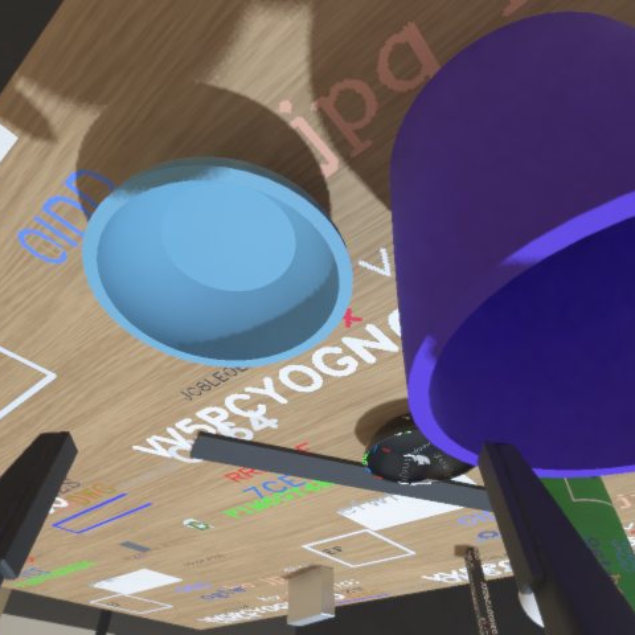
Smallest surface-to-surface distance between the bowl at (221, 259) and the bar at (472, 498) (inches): 4.3
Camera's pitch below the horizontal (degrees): 43
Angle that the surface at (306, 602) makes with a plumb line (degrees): 0
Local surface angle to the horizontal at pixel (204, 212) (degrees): 0
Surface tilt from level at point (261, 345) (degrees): 74
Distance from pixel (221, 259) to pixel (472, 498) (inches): 10.6
